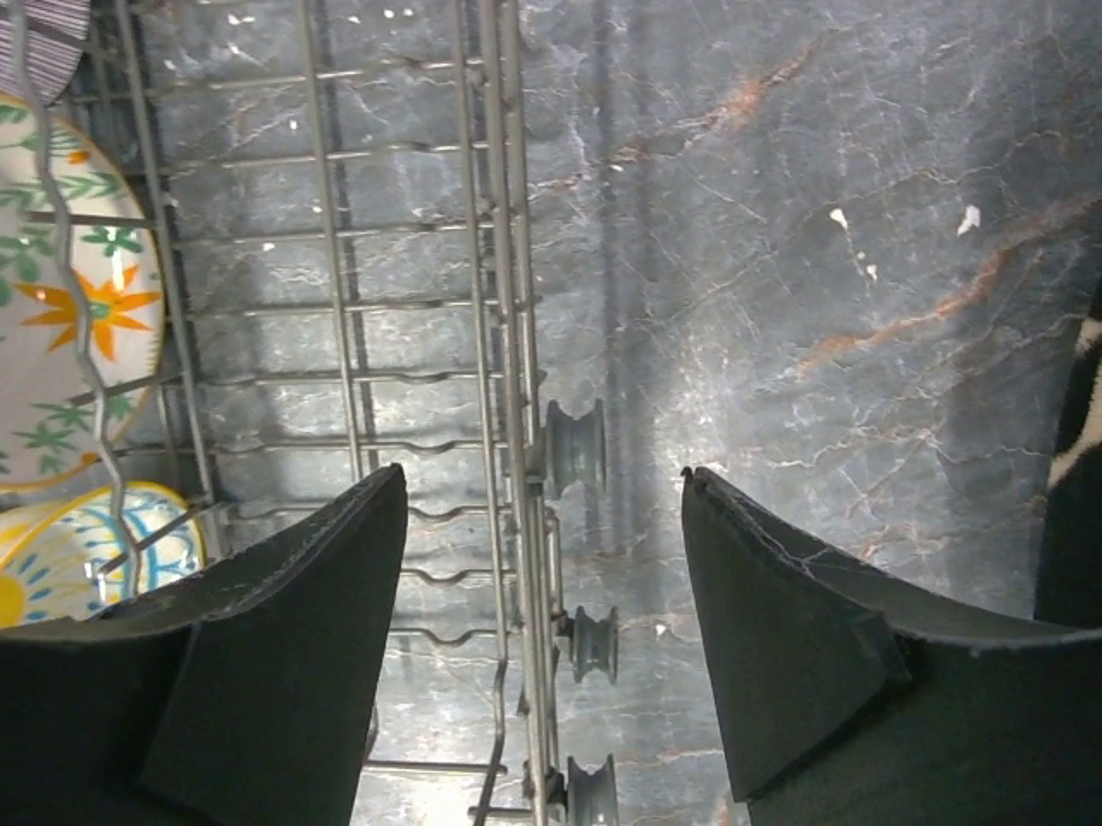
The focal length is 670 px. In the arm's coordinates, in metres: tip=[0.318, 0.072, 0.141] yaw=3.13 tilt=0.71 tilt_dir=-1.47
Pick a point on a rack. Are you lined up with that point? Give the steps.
Rack: at (534, 456)
Where the gripper would land if lowered straight down: (557, 449)
Gap right in the picture ≈ -0.007 m
Gap up in the picture ≈ -0.004 m
Picture right, in the arm's axes = (cos(yaw), sin(yaw)) = (cos(3.13), sin(3.13)) = (-1.000, 0.012)
Picture up, in the arm's axes = (-sin(yaw), cos(yaw)) = (-0.012, -1.000)
Move = gap right × picture right + gap up × picture up = -0.007 × (-1.000, 0.012) + (-0.004) × (-0.012, -1.000) = (0.007, 0.004) m
Goal = tip + move = (0.318, 0.072) + (0.007, 0.004) = (0.325, 0.076) m
Distance to move = √(0.007² + 0.004²) = 0.008 m
Lined up (within 0.02 m)? 0.008 < 0.02, so yes
